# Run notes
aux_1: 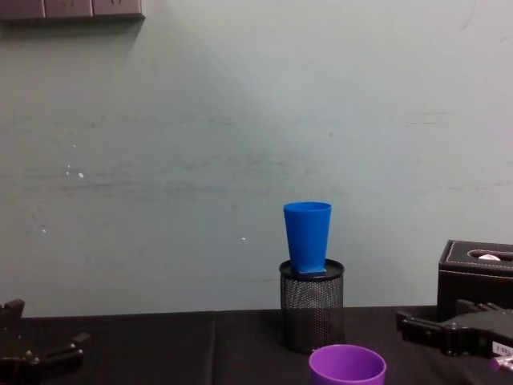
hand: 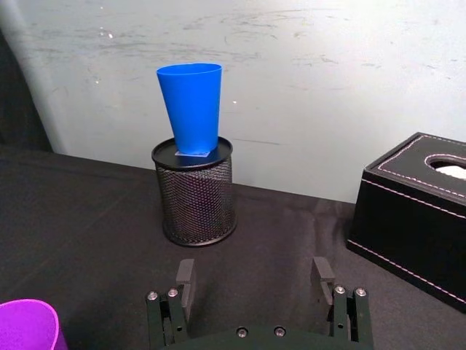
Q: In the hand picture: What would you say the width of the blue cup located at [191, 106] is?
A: 2.0 inches
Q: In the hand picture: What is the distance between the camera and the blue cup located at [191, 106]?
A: 10.5 inches
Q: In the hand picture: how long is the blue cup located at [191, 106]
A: 3.8 inches
